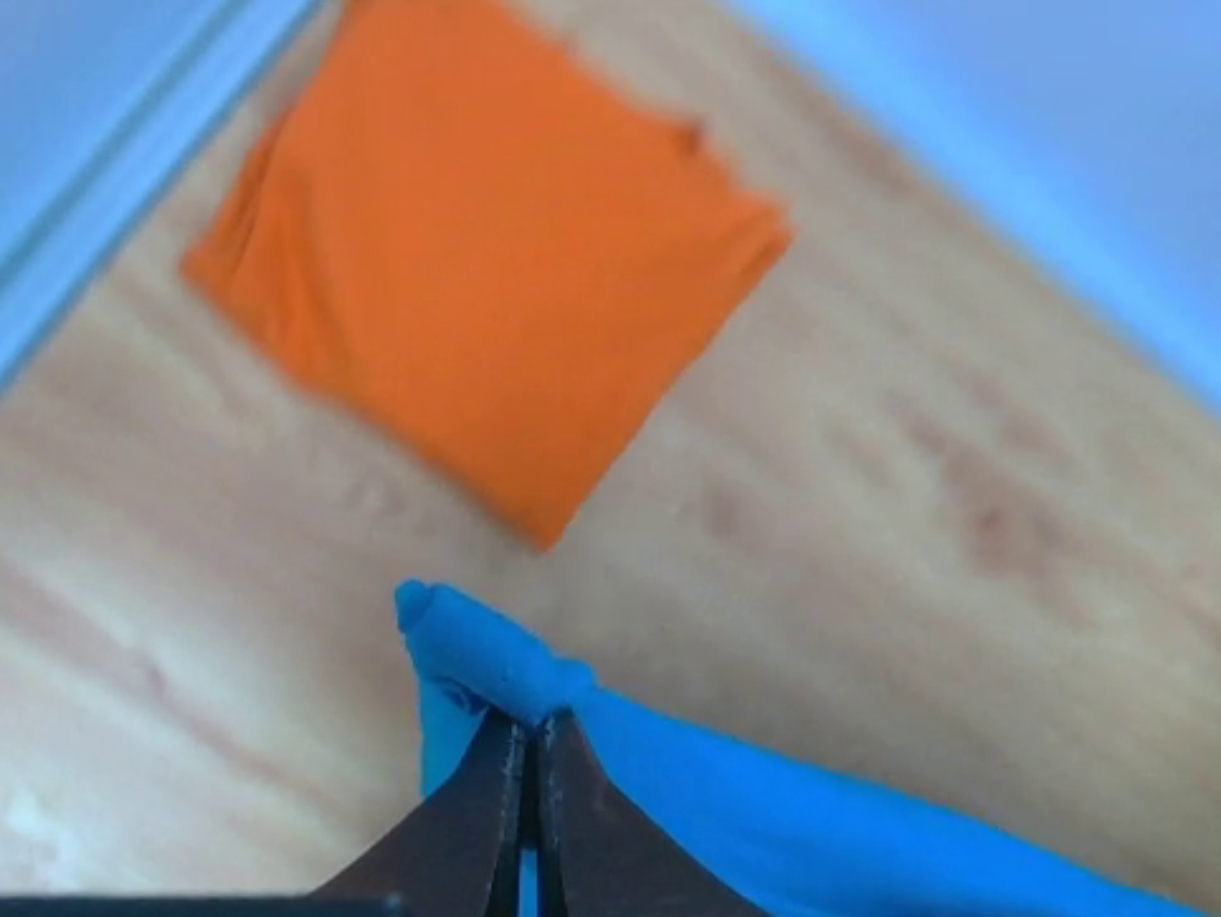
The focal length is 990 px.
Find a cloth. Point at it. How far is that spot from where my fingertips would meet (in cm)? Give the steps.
Where the fingertips would meet: at (531, 726), depth ≈ 14.9 cm
Cloth: at (480, 252), depth ≈ 43.1 cm
Forward = object depth - fingertip depth = 43.1 - 14.9 = 28.2 cm
Right of the fingertips ≈ -2.5 cm
Down from the fingertips ≈ -16.8 cm
Distance = √(forward² + right² + down²) = √(28.2² + (-2.5)² + (-16.8)²) = 32.9 cm
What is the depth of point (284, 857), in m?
0.408
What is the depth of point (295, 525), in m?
0.424
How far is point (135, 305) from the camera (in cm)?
41.4
